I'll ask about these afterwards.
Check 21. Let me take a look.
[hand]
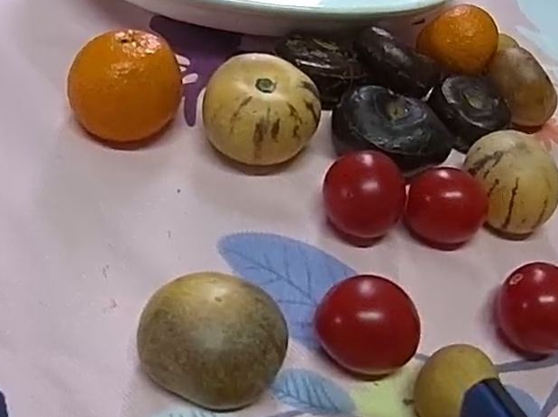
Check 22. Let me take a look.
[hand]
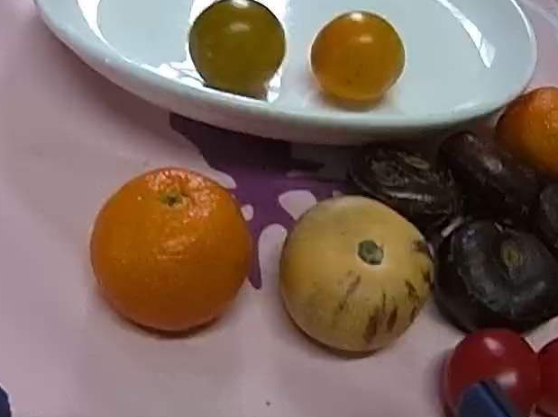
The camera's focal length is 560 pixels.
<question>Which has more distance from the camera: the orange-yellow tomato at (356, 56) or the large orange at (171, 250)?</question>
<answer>The orange-yellow tomato.</answer>
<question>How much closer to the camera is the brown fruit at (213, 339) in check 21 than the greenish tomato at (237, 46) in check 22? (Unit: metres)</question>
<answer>0.066 meters.</answer>
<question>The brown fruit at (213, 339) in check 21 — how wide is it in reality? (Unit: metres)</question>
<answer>About 0.040 meters.</answer>
